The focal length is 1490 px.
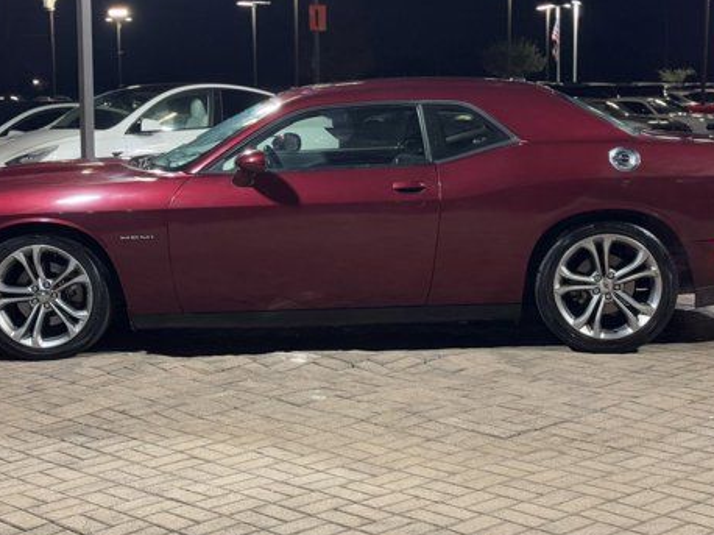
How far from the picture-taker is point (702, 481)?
5.93 m

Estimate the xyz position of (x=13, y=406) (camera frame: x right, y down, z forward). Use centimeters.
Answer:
(-170, 69, 738)

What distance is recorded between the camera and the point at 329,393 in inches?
298

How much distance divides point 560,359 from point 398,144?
4.98ft

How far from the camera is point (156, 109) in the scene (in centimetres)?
1595

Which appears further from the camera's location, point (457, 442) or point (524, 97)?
point (524, 97)

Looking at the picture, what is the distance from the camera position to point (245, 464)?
623cm

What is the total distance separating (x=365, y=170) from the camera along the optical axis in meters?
8.36

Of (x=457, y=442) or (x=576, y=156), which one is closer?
(x=457, y=442)

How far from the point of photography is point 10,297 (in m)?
8.45

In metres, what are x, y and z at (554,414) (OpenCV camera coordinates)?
(0.93, 0.69, 7.10)

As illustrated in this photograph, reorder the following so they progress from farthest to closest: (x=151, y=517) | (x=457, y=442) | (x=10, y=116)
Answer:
1. (x=10, y=116)
2. (x=457, y=442)
3. (x=151, y=517)

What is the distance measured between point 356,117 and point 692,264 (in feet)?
6.87

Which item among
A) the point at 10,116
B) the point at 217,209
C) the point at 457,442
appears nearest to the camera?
the point at 457,442

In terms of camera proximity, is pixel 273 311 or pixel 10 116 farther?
pixel 10 116

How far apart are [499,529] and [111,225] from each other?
12.2 ft

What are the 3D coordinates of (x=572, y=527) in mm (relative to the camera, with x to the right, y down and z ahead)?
(764, 922, 5324)

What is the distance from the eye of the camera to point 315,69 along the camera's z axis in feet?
105

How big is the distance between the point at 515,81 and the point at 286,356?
214 cm

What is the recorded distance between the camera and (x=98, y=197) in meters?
8.36

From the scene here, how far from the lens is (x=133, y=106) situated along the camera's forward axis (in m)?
16.3

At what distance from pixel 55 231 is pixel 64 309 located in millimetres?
446

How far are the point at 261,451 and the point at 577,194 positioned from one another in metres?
2.82
